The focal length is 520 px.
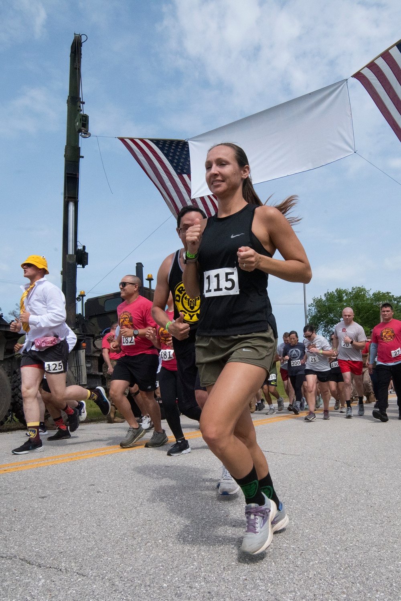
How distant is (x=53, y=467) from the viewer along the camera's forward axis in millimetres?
4438

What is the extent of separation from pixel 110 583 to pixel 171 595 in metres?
0.27

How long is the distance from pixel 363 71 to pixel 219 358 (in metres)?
7.04

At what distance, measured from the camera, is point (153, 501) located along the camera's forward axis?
10.7 feet

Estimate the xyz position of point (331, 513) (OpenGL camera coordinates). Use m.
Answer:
(0.76, -1.23, -3.00)

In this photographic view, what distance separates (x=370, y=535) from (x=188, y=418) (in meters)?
7.82

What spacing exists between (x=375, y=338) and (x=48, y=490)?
25.7 feet

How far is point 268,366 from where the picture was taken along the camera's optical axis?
2.47m

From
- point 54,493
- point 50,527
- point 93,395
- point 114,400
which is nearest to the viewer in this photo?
point 50,527

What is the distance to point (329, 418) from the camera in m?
9.70

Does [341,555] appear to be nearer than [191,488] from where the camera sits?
Yes

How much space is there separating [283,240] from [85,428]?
652 centimetres

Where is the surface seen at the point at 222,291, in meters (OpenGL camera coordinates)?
(0.11, 0.05, -2.57)

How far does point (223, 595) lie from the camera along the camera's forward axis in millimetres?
1920

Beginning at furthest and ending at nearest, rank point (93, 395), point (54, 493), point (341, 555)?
point (93, 395) > point (54, 493) > point (341, 555)

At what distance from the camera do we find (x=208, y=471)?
423cm

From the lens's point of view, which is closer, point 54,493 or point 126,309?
point 54,493

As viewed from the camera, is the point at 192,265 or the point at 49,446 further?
the point at 49,446

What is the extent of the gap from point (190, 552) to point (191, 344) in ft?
7.27

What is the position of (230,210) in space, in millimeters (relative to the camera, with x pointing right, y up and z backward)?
(163, 486, -2799)

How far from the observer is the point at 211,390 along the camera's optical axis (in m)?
2.53

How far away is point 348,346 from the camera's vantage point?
10.4m

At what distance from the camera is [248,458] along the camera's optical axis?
93.0 inches
